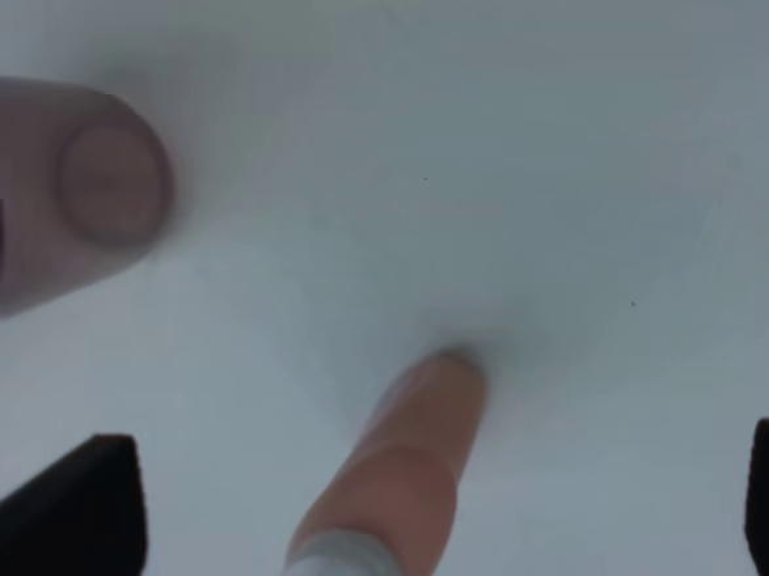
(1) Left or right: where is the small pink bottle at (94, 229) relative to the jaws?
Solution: It's left for the small pink bottle at (94, 229).
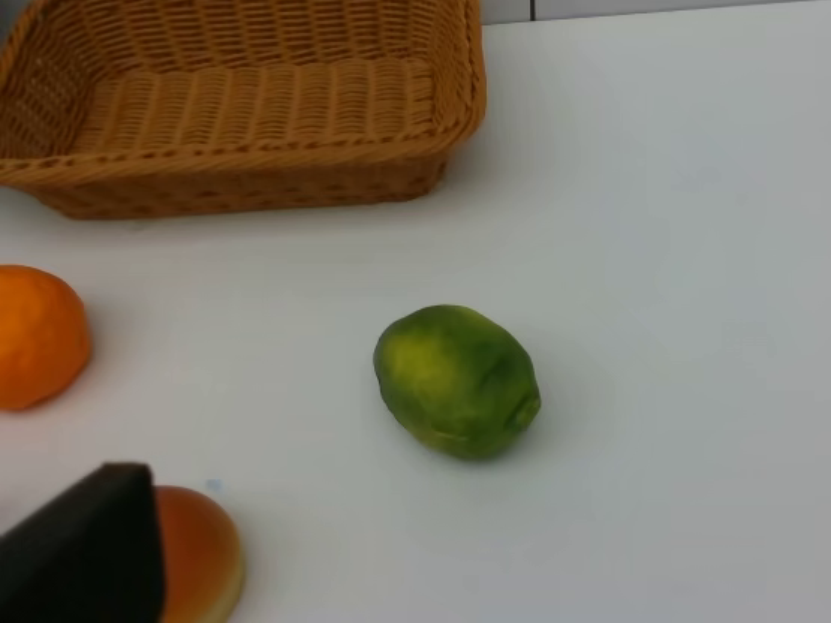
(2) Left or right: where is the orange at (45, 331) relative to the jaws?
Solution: It's left for the orange at (45, 331).
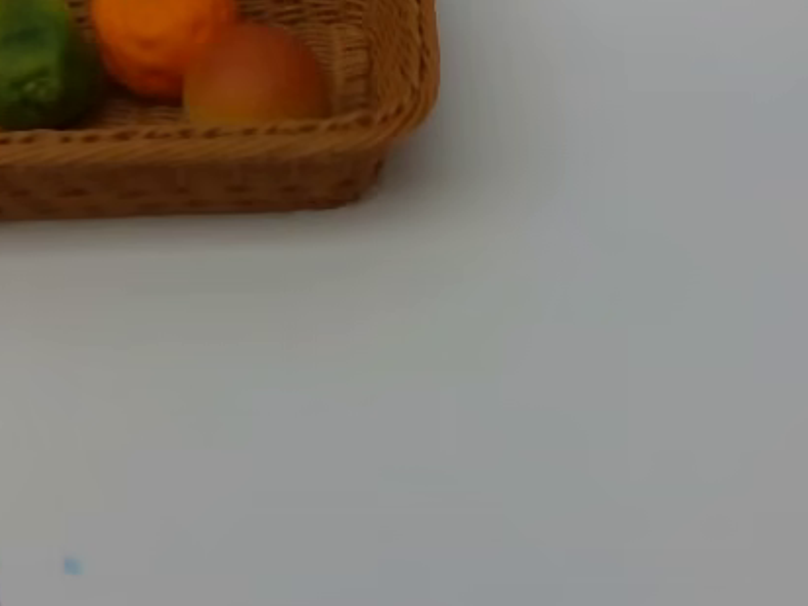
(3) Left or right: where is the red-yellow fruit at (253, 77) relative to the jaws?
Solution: It's left for the red-yellow fruit at (253, 77).
